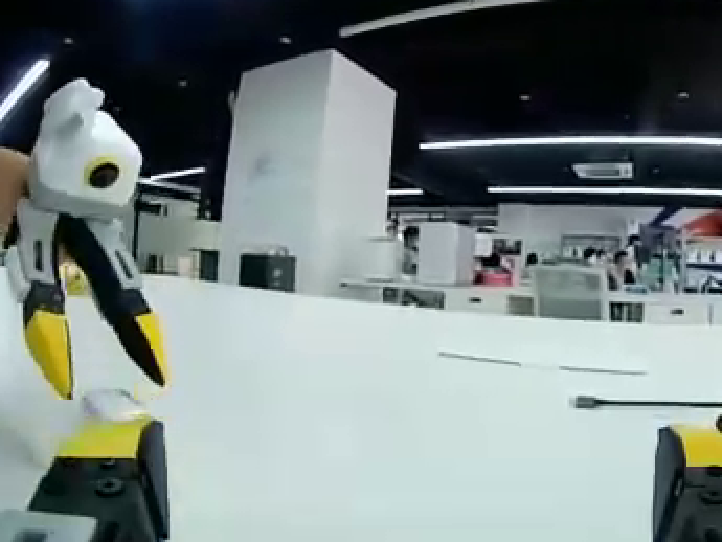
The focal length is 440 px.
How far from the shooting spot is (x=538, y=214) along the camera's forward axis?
5129 millimetres

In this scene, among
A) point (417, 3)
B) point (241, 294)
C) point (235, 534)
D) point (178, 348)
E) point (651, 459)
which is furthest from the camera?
point (417, 3)

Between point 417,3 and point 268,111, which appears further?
point 268,111

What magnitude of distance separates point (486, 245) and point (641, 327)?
4.323m

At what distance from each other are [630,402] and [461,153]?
17.357ft

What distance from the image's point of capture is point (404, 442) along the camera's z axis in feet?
0.994

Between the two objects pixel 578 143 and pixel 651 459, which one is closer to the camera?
pixel 651 459

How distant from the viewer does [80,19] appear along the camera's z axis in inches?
109.66

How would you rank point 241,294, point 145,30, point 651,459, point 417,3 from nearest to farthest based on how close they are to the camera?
point 651,459, point 241,294, point 417,3, point 145,30

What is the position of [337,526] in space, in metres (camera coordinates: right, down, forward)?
(-0.014, 0.124, 0.190)

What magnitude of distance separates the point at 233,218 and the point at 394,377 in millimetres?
3470

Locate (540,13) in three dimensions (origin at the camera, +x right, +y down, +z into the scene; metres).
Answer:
(1.283, -1.884, 2.643)

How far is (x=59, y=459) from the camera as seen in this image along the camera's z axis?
8.4 cm

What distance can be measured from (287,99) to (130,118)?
2752mm

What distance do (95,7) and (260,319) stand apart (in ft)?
11.331

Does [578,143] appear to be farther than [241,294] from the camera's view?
Yes

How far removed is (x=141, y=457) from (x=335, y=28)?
143.47 inches

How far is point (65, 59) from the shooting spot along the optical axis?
338.4 centimetres

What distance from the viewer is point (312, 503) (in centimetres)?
21.1

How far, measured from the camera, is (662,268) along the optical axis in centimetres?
469.6

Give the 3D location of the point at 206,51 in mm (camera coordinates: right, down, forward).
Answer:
(-1469, -1963, 3513)

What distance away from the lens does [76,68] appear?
11.719 feet

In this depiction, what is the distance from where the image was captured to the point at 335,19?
9.975ft
